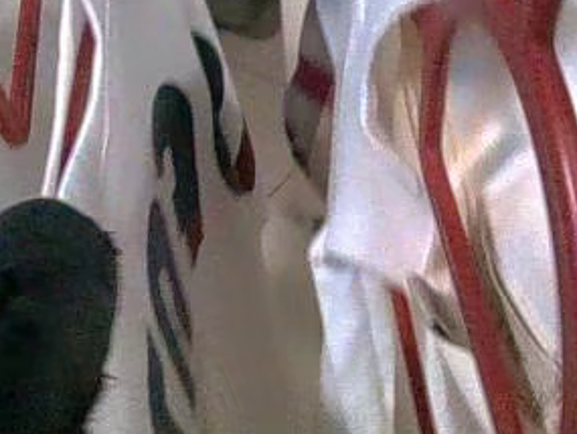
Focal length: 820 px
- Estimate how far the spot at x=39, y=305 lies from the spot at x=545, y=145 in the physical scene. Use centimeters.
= 5.8
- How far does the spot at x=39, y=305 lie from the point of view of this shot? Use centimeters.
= 8.0
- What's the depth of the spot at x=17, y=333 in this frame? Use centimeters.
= 7.5
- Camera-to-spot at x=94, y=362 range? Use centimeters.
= 9.0
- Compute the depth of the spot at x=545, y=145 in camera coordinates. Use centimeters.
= 9.5
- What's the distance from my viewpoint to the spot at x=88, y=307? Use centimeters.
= 9.1
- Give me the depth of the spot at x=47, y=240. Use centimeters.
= 8.8
